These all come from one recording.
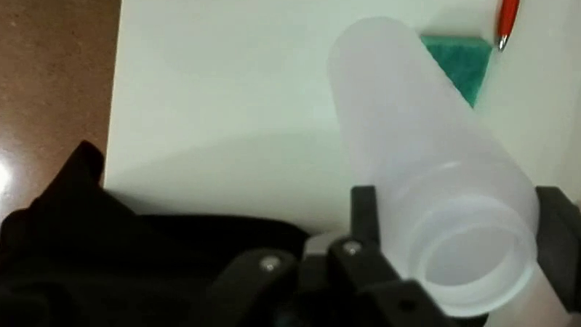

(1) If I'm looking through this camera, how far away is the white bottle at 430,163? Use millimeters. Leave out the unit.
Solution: 155
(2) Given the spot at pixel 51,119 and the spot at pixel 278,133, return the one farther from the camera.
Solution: spot at pixel 51,119
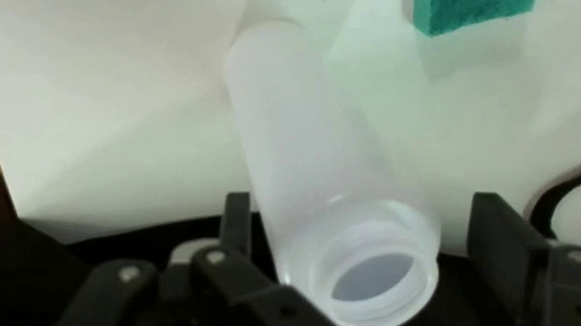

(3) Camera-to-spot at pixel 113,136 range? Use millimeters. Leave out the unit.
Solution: 285
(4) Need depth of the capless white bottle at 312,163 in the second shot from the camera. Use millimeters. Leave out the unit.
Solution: 160
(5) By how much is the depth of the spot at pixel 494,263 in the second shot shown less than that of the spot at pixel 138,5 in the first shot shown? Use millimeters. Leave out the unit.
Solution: 229
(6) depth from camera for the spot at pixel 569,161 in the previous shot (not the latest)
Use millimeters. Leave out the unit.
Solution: 532
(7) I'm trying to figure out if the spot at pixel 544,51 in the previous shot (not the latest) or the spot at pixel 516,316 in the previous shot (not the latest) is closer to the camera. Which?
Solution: spot at pixel 544,51 in the previous shot (not the latest)
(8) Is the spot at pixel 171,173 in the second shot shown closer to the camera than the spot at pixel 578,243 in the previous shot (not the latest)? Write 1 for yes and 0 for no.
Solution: 0
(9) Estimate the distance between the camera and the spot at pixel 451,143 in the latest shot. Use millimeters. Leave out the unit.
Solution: 345
